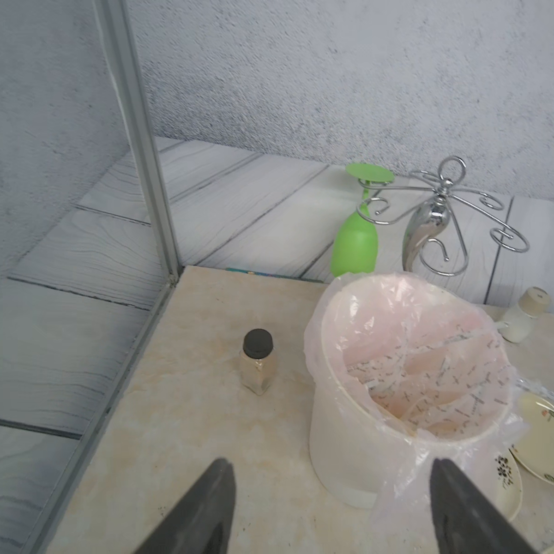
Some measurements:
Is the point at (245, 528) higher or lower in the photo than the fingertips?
lower
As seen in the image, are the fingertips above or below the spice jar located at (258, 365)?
below
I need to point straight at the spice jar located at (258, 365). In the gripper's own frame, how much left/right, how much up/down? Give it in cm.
left by 9cm, then down by 20cm
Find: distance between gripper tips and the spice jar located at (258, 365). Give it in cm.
36cm
